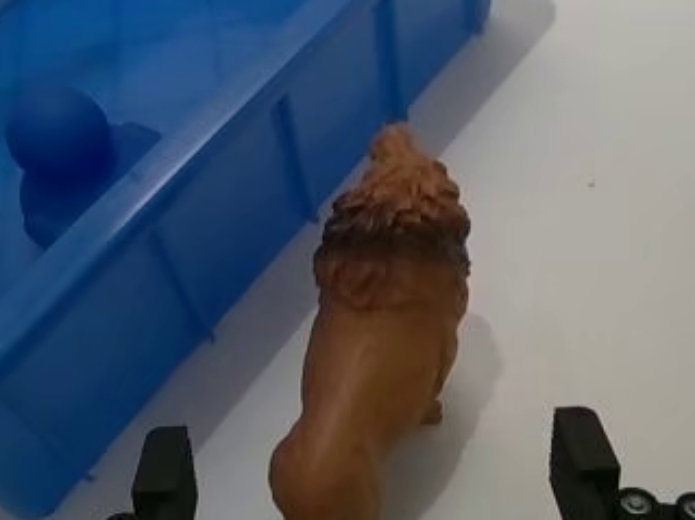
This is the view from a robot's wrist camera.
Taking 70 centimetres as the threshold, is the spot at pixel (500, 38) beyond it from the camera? No
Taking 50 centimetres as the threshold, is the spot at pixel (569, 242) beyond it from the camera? No
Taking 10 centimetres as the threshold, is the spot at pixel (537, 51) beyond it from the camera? Yes
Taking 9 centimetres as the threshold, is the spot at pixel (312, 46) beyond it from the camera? Yes
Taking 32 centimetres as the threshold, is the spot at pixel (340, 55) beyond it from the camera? No
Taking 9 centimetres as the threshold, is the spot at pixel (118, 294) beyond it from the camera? Yes
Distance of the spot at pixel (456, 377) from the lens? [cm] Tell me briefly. About 22.8 centimetres.
